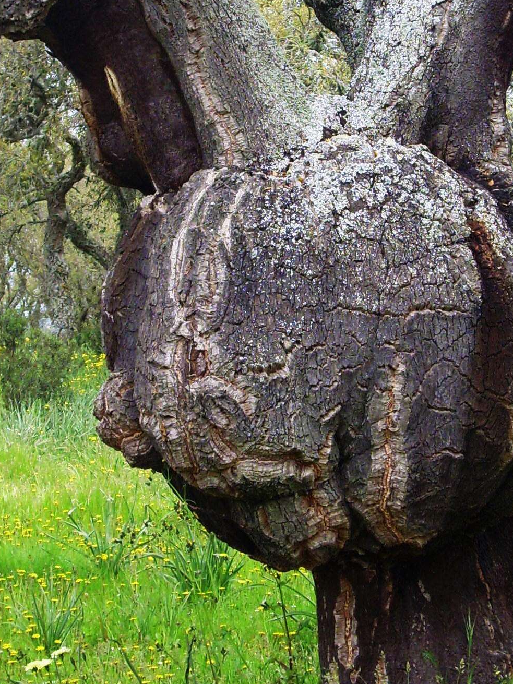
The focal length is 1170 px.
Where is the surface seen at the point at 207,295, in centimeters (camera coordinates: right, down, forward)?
(-13, -12, 310)

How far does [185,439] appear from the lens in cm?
311

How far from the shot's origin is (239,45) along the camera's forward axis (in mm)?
3489

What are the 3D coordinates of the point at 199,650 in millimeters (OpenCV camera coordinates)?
(-230, 1258, 4989)

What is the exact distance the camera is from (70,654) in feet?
16.0

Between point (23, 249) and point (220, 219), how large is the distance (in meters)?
23.6

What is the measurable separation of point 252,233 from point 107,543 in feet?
11.2

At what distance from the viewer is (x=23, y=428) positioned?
10500 millimetres

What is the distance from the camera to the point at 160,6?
337 cm

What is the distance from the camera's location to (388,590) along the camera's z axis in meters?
3.59

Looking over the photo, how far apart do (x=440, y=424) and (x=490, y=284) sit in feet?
1.35

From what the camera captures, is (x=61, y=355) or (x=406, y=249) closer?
(x=406, y=249)

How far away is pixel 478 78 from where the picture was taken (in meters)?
3.57

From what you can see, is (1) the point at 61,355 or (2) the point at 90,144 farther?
(1) the point at 61,355

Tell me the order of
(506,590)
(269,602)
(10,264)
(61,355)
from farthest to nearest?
1. (10,264)
2. (61,355)
3. (269,602)
4. (506,590)

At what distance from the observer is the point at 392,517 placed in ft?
10.4

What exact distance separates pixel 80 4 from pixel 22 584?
11.0 ft

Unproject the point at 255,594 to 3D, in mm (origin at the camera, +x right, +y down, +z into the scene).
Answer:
(1, 1206, 5799)

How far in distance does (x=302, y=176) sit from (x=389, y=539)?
1023mm

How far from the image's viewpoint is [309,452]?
3.05m

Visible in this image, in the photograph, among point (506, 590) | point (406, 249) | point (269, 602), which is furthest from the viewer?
point (269, 602)

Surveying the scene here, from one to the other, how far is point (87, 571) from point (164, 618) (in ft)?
2.96

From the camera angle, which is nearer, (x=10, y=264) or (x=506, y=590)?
(x=506, y=590)
